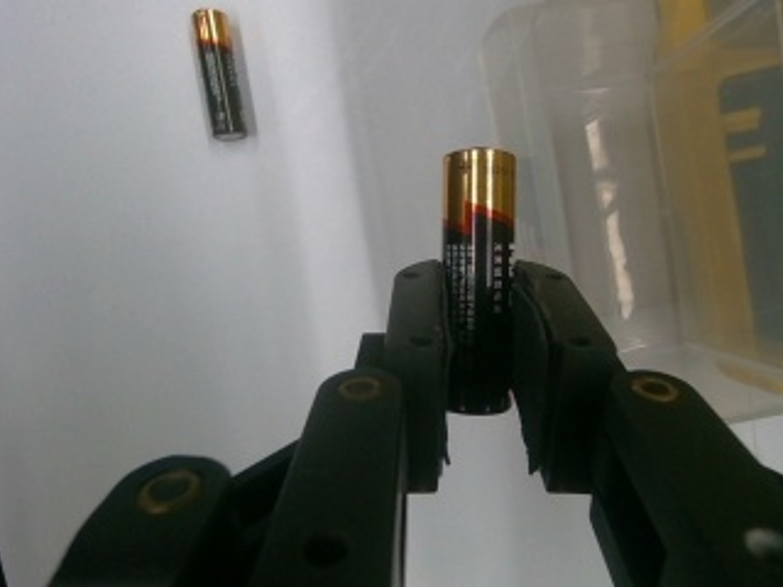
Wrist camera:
From end to end, how long is the battery?
5.1 centimeters

Depth reading at the battery?
10.2 centimeters

Can I get the width of the battery?
1.2 centimeters

